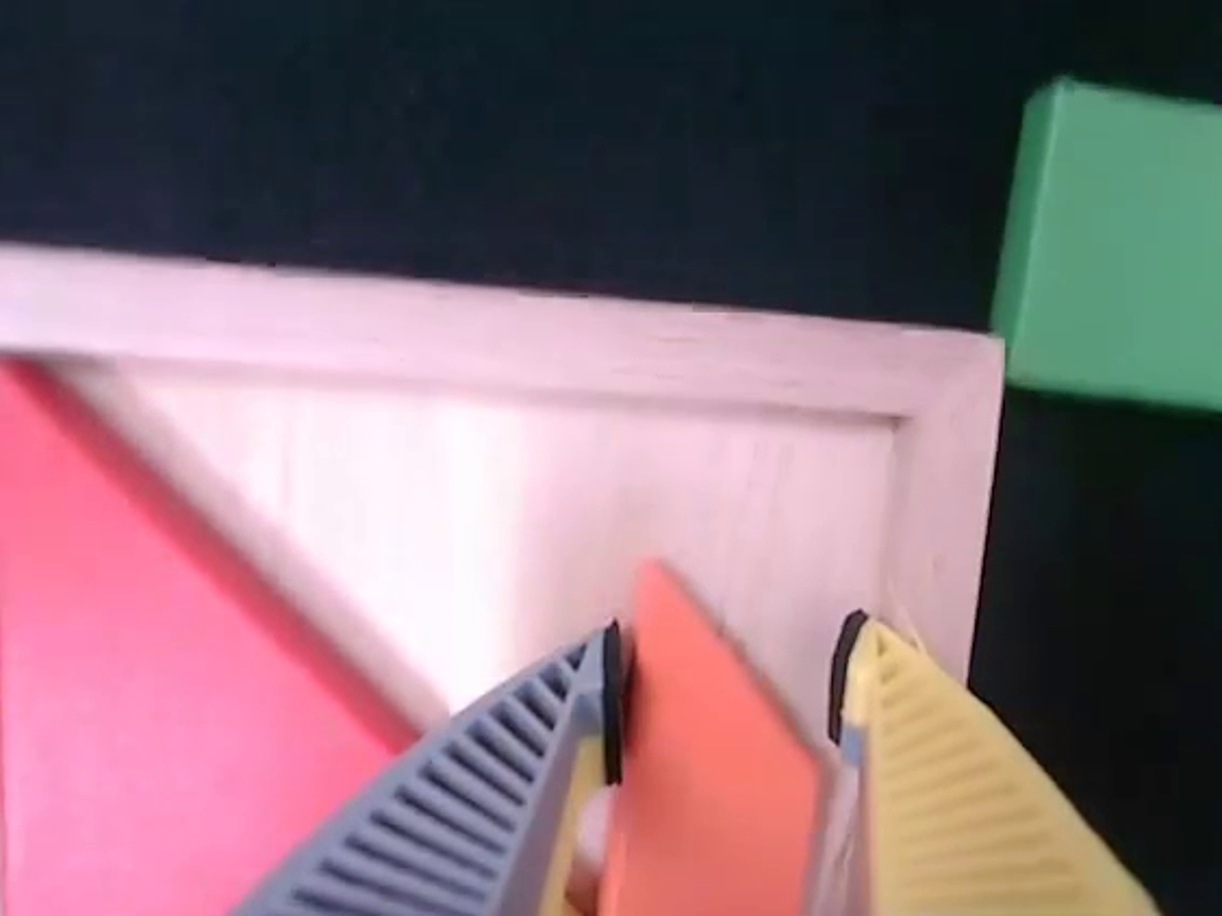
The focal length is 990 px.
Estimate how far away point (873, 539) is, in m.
0.134
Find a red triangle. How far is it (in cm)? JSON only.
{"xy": [174, 719], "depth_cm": 12.4}
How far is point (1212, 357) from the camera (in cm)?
12.4
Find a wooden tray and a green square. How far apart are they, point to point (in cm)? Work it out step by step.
Wooden tray: at (652, 359), depth ≈ 12.3 cm
Green square: at (1160, 242), depth ≈ 12.0 cm
Gap across the image ≈ 6.3 cm
Depth gap = 12.3 - 12.0 = 0.3 cm
Straight-line distance = √(gap across the image² + depth gap²) = √(6.3² + 0.3²) = 6.3 cm
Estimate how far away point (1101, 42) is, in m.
0.123
